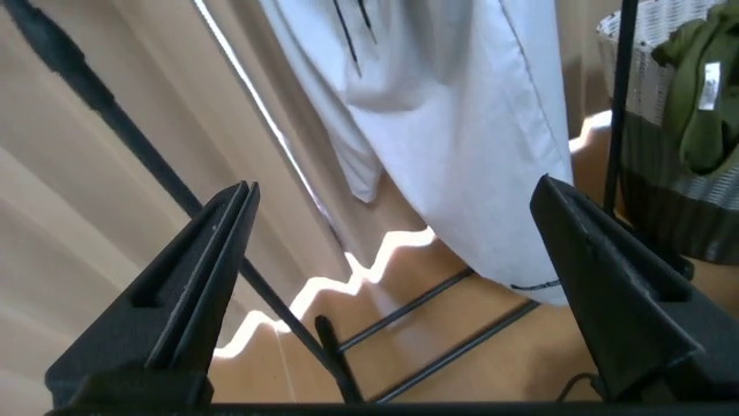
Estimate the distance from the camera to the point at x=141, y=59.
55.8 centimetres

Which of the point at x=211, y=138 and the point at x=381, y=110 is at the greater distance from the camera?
The point at x=211, y=138

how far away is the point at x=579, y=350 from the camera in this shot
72.4 centimetres

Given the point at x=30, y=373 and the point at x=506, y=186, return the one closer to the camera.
The point at x=506, y=186

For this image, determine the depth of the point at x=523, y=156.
40.5 centimetres

